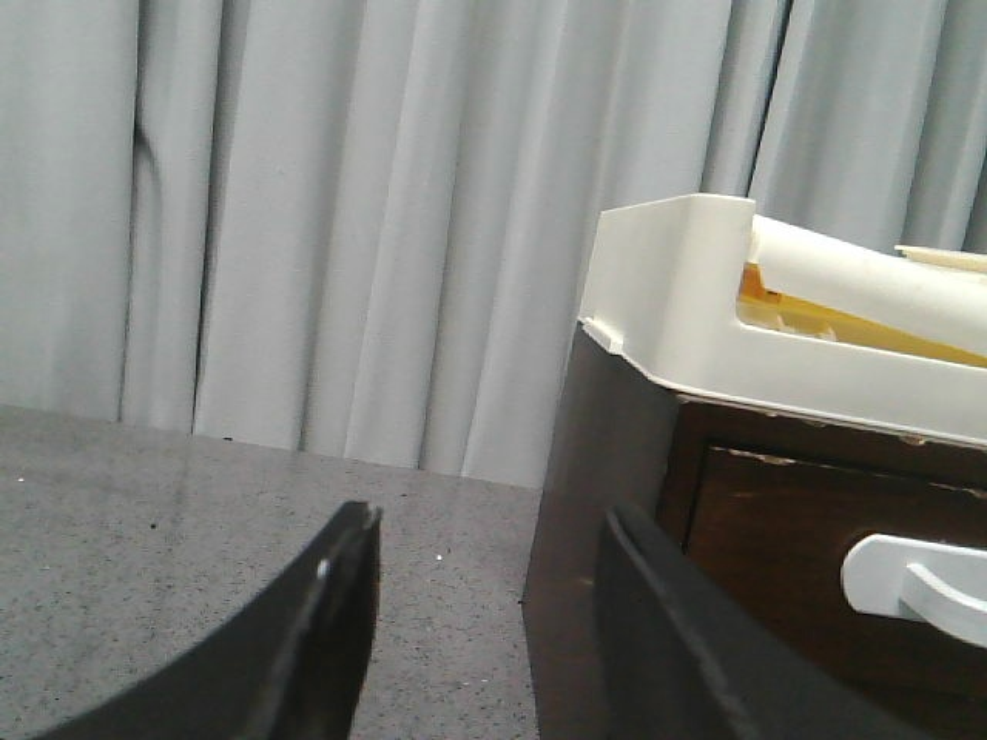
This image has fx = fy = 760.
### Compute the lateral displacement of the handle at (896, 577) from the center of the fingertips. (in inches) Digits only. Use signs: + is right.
5.7

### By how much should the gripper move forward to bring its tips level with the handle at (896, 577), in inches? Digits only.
4.9

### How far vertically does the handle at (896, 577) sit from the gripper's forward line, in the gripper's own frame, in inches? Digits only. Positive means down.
4.0

